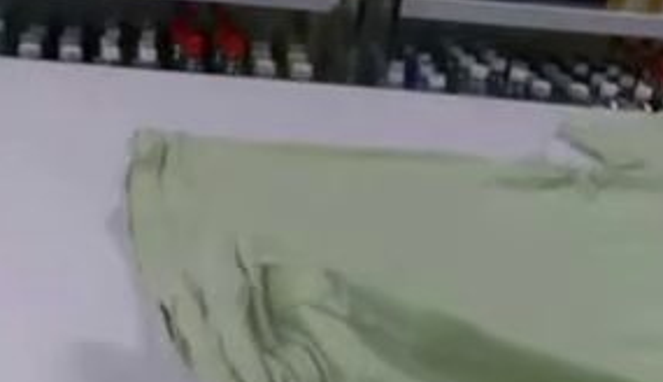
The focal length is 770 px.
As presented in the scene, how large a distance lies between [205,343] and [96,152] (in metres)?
0.208

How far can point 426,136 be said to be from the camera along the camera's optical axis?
0.566 metres

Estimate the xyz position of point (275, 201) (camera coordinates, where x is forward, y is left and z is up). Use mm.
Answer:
(422, 32, -6)

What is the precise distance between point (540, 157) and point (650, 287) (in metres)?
0.181

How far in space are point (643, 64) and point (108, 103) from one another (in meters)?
1.510

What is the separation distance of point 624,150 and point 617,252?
0.605 feet

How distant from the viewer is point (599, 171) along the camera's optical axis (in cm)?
54.1

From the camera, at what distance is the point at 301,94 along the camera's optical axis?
23.94 inches

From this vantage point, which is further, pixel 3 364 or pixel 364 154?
pixel 364 154

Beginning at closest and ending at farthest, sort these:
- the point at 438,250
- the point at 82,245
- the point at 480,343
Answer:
1. the point at 480,343
2. the point at 82,245
3. the point at 438,250

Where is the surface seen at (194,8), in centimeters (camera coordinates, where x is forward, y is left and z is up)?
(158.3, 28.4, 37.0)

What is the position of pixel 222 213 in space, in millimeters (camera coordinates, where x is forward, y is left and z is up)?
(400, 58, -12)

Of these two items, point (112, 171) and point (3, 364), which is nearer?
point (3, 364)

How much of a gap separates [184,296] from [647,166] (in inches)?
15.15

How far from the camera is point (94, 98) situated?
53.3 centimetres

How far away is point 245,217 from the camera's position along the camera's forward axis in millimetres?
400

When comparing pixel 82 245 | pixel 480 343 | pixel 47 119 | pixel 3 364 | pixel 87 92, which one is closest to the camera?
pixel 3 364

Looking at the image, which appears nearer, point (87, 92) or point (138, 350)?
point (138, 350)

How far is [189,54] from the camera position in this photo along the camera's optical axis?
1.438 metres

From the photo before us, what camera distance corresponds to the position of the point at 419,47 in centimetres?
173.8

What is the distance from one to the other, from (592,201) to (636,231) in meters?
0.038

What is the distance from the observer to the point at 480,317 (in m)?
0.345

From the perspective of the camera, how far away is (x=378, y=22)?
1350 mm
